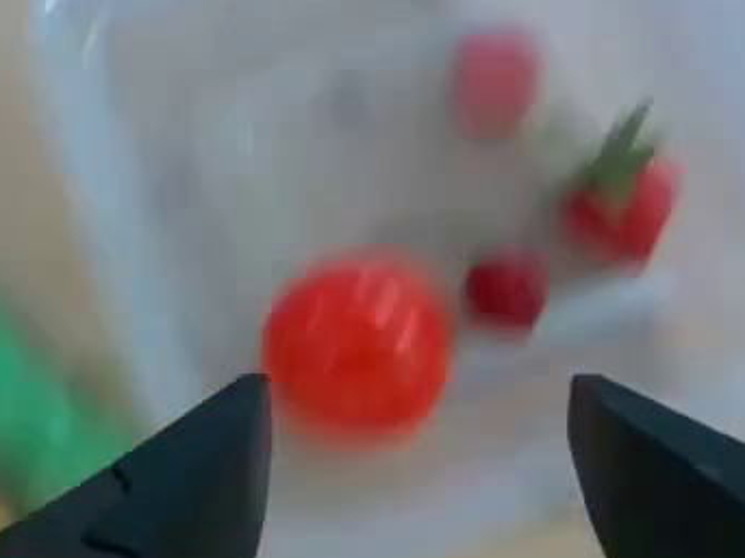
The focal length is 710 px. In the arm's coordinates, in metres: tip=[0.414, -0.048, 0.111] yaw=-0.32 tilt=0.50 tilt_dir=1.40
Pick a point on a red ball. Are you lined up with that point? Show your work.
Red ball: at (359, 348)
Going straight down, the gripper lands at: (438, 399)
Gap right in the picture ~ -0.021 m
Gap up in the picture ~ 0.014 m
Picture right, in the arm's axes = (cos(yaw), sin(yaw)) = (cos(-0.32), sin(-0.32)) = (0.949, -0.315)
Picture up, in the arm's axes = (-sin(yaw), cos(yaw)) = (0.315, 0.949)
Move = gap right * picture right + gap up * picture up = -0.021 * (0.949, -0.315) + 0.014 * (0.315, 0.949) = (-0.016, 0.020) m
New position = tip + move = (0.414, -0.048) + (-0.016, 0.020) = (0.398, -0.028) m
Length of the move = sqrt((-0.016)**2 + 0.020**2) = 0.026 m
Lined up (within 0.02 m)? 0.026 >= 0.02, so no
